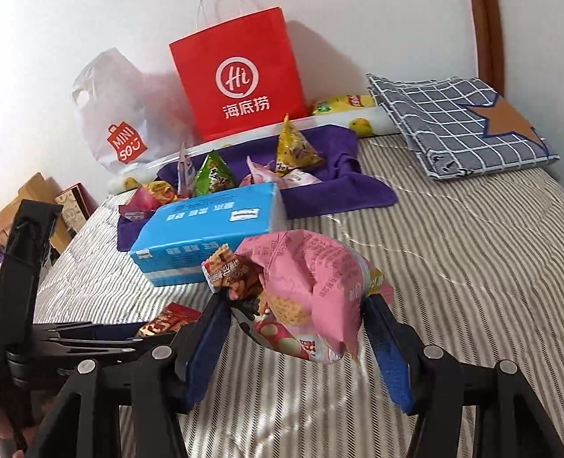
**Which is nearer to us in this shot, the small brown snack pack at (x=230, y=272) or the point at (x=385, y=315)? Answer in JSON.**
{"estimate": "point at (x=385, y=315)"}

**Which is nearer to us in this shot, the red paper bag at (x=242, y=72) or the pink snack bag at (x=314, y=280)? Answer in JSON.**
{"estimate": "pink snack bag"}

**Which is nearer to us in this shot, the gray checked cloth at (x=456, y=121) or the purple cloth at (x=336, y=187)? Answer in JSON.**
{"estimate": "purple cloth"}

